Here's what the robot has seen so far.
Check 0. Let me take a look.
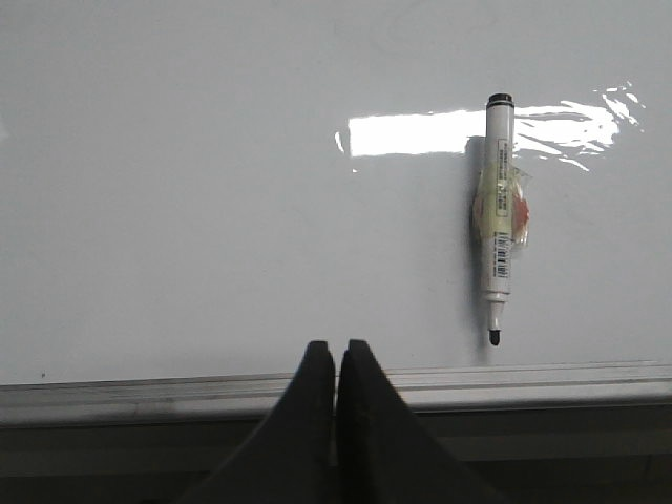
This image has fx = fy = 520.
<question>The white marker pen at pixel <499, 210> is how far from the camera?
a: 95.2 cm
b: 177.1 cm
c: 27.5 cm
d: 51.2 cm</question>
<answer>c: 27.5 cm</answer>
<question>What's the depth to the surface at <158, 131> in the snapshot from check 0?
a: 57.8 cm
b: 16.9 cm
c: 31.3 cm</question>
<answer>c: 31.3 cm</answer>
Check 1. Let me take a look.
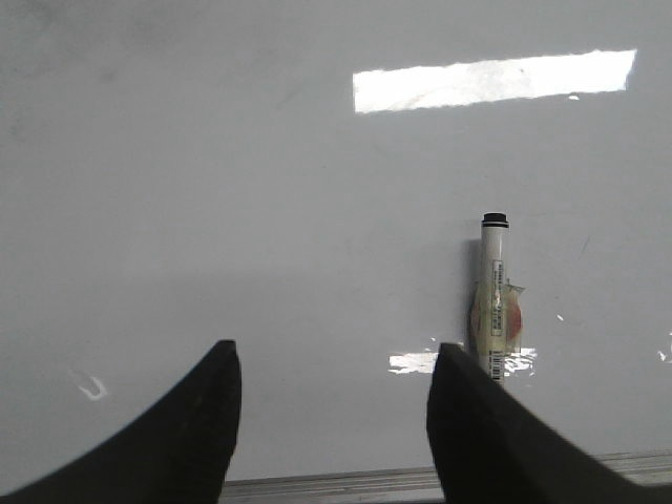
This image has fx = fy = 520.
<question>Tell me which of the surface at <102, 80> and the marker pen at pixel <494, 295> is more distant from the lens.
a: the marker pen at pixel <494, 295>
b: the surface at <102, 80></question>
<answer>b: the surface at <102, 80></answer>
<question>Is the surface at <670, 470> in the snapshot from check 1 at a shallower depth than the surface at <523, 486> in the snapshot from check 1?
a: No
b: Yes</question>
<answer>a: No</answer>
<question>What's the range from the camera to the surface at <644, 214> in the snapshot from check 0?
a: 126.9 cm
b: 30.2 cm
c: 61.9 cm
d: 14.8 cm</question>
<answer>b: 30.2 cm</answer>
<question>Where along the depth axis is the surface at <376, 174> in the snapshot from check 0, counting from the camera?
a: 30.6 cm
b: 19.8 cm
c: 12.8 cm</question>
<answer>a: 30.6 cm</answer>
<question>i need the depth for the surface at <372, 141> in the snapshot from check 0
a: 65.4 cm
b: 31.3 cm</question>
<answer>b: 31.3 cm</answer>
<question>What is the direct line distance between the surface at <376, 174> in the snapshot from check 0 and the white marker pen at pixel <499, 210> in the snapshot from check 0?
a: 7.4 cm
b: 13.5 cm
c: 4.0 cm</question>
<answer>a: 7.4 cm</answer>
